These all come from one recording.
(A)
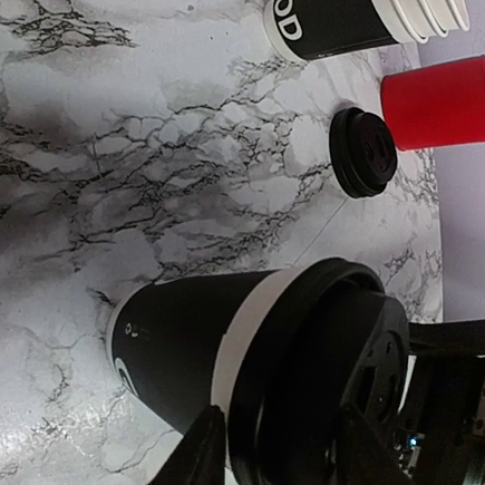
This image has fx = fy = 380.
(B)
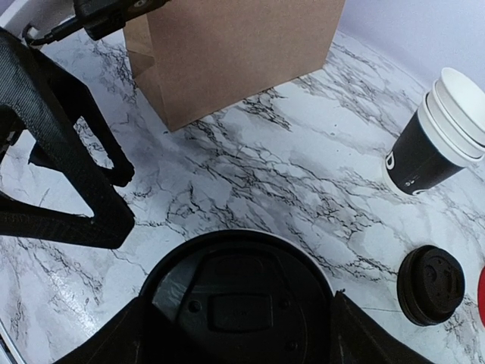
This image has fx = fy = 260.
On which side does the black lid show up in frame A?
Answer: right
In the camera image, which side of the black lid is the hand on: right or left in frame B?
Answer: left
